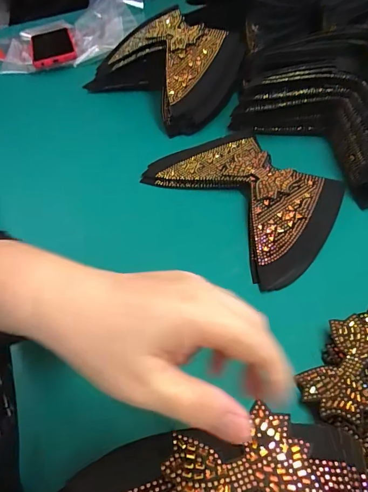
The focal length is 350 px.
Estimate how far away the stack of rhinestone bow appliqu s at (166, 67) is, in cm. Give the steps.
Endpoints: (84, 85), (236, 85)
Physical size: about 22.5 cm
Apparent size = 236 - 84 = 152 px
Distance from the camera = focal length * physical size / apparent size = 350 * 22.5 / 152 = 51.8 cm
